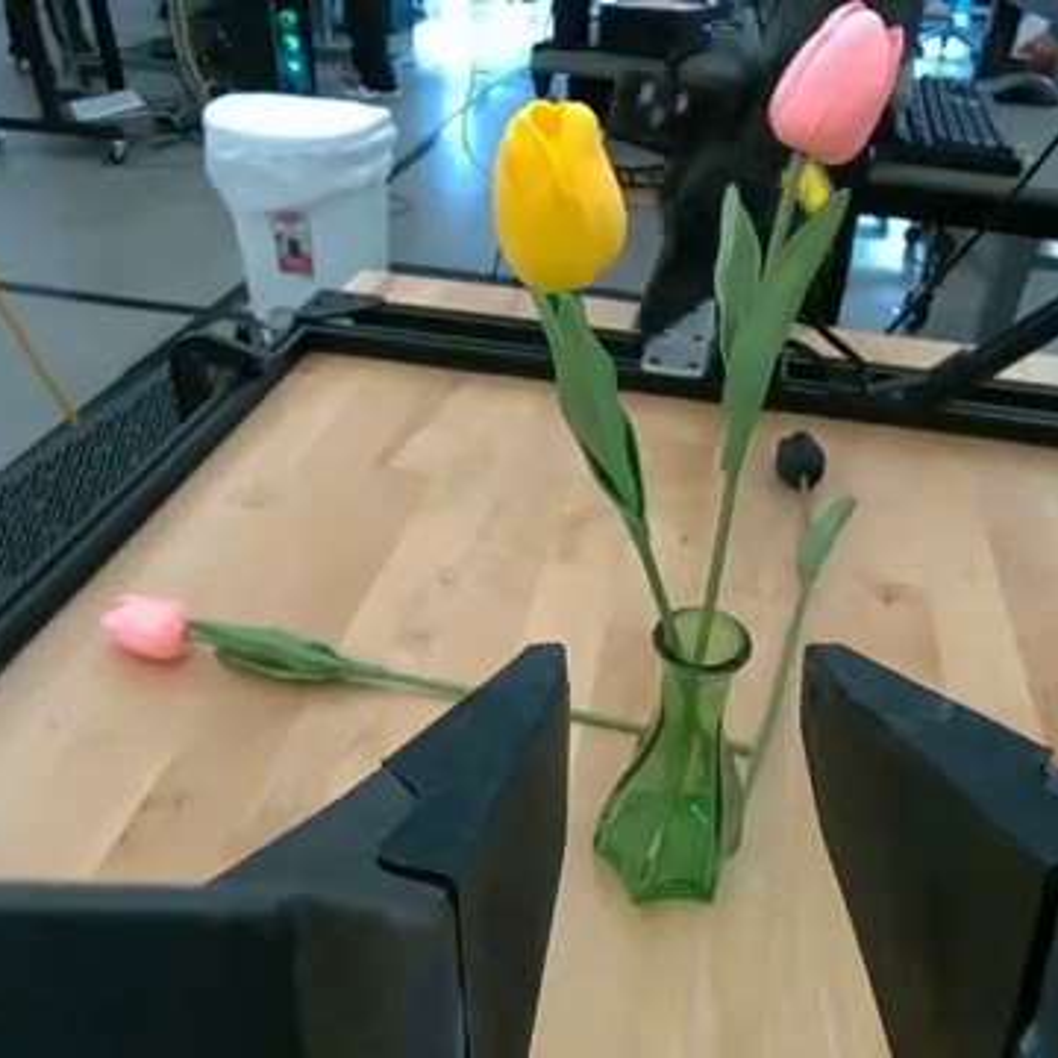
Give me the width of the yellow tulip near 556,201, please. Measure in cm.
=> 3.1 centimeters
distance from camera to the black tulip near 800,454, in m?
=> 0.677 meters
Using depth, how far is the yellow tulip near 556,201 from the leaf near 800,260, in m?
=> 0.114 meters
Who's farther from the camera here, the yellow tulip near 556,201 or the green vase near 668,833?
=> The green vase
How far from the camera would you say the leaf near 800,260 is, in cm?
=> 30.4 centimeters
